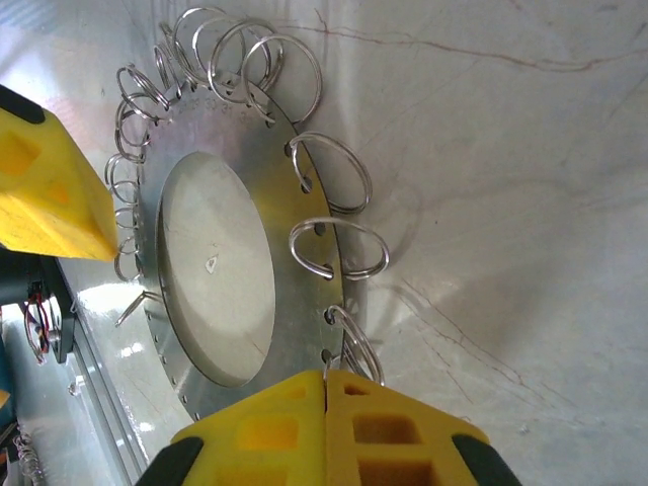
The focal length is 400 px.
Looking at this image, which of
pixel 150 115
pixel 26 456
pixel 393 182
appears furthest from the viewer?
pixel 26 456

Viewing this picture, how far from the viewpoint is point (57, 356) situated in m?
0.357

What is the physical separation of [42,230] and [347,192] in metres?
0.082

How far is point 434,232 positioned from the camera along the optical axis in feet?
0.274

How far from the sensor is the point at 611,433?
0.213 ft

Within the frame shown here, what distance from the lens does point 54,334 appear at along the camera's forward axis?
34.0 cm

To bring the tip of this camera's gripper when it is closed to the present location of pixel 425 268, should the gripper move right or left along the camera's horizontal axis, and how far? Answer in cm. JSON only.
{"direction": "right", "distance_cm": 2.2}

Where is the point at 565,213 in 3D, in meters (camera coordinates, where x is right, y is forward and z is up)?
(0.041, 0.066, 0.005)

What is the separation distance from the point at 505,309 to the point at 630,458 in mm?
29

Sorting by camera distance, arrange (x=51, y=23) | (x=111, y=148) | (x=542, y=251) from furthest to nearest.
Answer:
(x=51, y=23), (x=111, y=148), (x=542, y=251)

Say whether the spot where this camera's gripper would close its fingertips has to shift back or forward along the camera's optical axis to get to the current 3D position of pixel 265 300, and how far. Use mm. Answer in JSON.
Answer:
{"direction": "forward", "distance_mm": 37}

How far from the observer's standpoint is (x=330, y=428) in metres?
0.066

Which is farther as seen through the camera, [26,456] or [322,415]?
[26,456]

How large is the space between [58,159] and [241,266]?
0.062 meters

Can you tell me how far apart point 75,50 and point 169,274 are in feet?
0.557

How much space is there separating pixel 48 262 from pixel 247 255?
31.2 cm

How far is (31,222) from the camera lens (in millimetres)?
103

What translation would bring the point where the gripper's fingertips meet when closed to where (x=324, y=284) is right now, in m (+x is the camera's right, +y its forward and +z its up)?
(0.000, 0.012, 0.025)

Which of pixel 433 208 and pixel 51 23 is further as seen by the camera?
pixel 51 23

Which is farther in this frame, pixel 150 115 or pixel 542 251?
pixel 150 115

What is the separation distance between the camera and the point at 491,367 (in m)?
0.078

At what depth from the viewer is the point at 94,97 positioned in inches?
9.01

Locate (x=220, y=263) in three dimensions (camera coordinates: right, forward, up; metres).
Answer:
(-0.037, 0.148, -0.007)

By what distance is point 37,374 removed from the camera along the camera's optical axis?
497 mm

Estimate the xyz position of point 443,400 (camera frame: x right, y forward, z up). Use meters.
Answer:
(0.027, 0.087, -0.034)

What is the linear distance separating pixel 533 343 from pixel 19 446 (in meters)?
0.788

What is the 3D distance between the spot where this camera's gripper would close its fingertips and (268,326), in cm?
4.2
